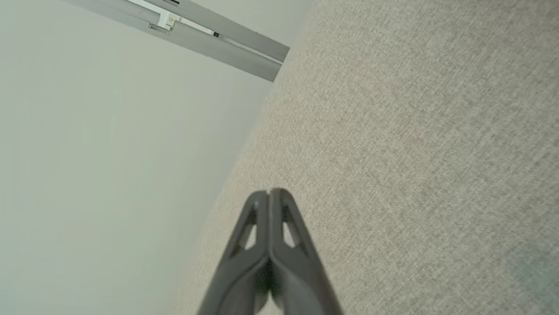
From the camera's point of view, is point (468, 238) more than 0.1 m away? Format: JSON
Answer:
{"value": true}
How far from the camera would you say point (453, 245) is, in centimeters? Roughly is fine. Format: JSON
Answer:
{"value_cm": 16}
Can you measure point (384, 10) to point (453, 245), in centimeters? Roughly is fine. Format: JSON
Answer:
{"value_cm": 16}
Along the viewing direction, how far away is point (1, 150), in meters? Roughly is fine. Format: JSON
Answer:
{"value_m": 0.67}
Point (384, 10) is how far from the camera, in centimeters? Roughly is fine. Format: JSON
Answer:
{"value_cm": 25}
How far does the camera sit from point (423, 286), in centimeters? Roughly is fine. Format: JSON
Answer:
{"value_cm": 16}
